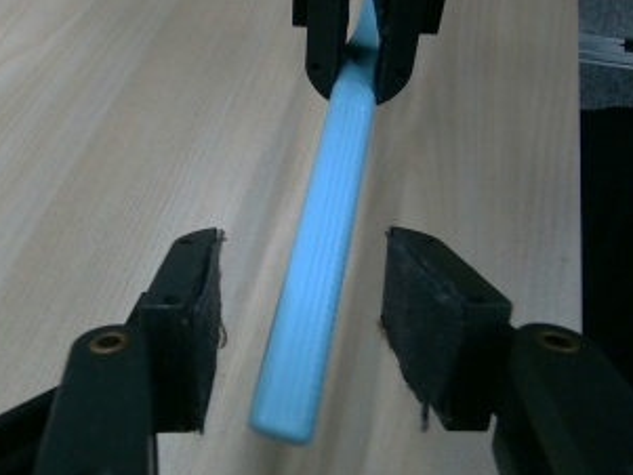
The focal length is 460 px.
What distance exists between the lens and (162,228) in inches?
6.35

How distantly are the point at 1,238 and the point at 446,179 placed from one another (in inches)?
6.57

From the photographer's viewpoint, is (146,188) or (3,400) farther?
(146,188)

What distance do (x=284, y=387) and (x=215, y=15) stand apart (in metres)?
0.191

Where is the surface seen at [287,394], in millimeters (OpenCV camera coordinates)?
(-6, 31, 91)

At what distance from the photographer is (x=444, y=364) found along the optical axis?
0.077 meters

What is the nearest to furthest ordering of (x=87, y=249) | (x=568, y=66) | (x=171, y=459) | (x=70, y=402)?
(x=70, y=402) → (x=171, y=459) → (x=87, y=249) → (x=568, y=66)

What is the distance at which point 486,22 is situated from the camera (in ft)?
0.720

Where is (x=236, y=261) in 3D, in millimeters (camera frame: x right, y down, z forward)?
(-28, 8, 157)

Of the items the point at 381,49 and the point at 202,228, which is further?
the point at 202,228

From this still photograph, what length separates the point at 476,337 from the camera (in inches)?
2.89

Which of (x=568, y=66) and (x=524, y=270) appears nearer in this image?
(x=524, y=270)

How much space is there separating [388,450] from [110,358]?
0.318 feet

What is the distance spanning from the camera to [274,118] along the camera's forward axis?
7.38 inches

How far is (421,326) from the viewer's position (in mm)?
86

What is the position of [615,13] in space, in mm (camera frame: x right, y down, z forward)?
(600, -455, 984)

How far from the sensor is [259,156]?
0.584ft

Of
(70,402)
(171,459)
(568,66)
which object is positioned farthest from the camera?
(568,66)

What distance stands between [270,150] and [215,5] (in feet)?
0.314

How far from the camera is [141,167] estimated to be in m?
0.173

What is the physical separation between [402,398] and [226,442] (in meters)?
0.054

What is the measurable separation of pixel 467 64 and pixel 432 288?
15.8cm

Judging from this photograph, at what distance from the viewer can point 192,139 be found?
0.181m
